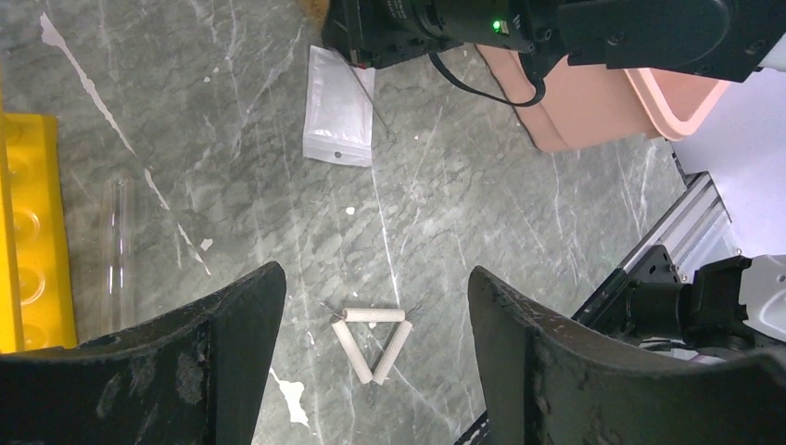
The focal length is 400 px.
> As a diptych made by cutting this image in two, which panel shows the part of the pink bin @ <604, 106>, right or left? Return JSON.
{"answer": "right"}
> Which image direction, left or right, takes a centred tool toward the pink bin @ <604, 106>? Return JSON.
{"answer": "right"}
